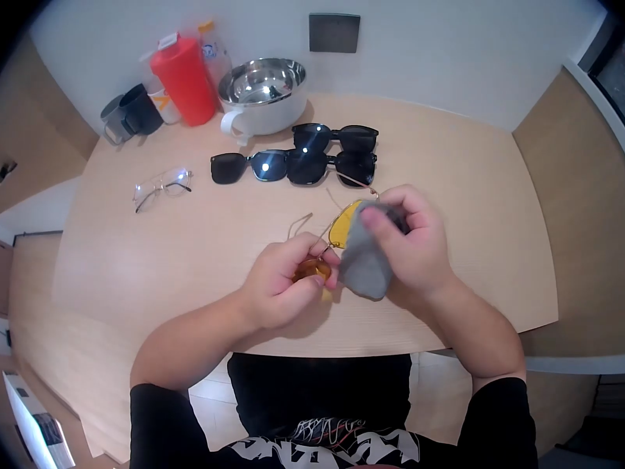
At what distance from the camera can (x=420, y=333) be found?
0.294 meters

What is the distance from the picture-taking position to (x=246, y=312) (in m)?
0.226

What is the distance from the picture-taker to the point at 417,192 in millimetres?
216

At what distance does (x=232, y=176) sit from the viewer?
15.10 inches

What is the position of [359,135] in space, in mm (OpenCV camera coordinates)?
(80, -171, 384)

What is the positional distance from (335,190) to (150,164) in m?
0.390

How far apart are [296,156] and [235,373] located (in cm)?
50.3

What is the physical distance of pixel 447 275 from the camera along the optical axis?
227mm

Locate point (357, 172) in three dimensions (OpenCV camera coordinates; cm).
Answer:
(7.1, -10.0, 37.3)

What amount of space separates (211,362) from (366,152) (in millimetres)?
387

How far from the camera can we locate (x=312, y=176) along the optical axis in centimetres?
37.5

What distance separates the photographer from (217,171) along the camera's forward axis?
38.7cm

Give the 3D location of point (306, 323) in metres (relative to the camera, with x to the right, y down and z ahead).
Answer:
(-0.008, 0.118, 0.306)

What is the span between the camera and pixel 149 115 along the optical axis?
397 mm

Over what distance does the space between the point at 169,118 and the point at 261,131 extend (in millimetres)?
240

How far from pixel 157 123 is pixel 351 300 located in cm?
54.7

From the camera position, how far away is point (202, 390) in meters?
0.954
